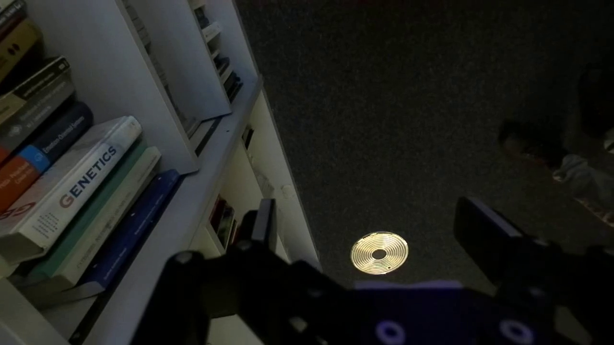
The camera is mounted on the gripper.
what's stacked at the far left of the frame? Books
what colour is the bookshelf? White
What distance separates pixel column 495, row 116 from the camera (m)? 1.42
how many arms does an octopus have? An octopus has eight arms.
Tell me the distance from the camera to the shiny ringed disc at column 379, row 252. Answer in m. 1.82
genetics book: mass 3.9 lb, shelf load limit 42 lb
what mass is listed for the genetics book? 3.9 lb
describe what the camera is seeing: A dim, tilted view of a white bookshelf with books on the left, a dark carpeted floor with a shiny ringed disc, dark gripper parts along the bottom, and what looks like a person's foot and leg at the right.
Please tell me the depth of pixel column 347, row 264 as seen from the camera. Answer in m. 1.86
